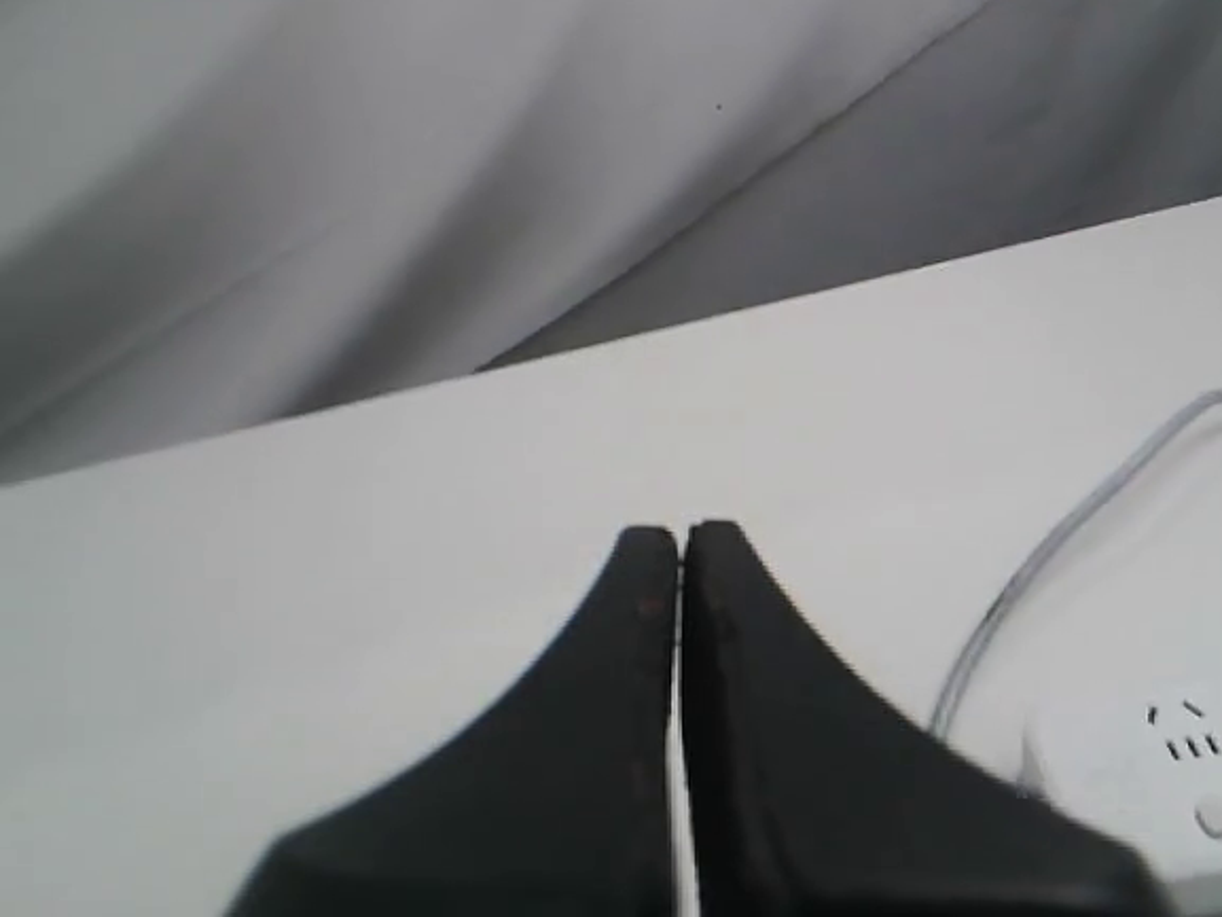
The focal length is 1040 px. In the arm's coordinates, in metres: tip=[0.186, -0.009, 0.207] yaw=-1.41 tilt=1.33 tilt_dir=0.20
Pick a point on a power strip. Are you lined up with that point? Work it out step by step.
Power strip: pixel (1218, 778)
Going straight down, the gripper lands: below the image
Offset right in the image ≈ 0.132 m
Offset up in the image ≈ 0.115 m
Image right, in the arm's axes = (cos(yaw), sin(yaw)) = (cos(-1.41), sin(-1.41)) = (0.160, -0.987)
Image up, in the arm's axes = (-sin(yaw), cos(yaw)) = (0.987, 0.160)
Move = offset right × image right + offset up × image up = 0.132 × (0.160, -0.987) + 0.115 × (0.987, 0.160) = (0.135, -0.112) m
New position = tip + move = (0.186, -0.009) + (0.135, -0.112) = (0.321, -0.121) m
Length of the move = √(0.135² + (-0.112)²) = 0.175 m
Lined up (within 0.02 m)? 0.175 ≥ 0.02, so no
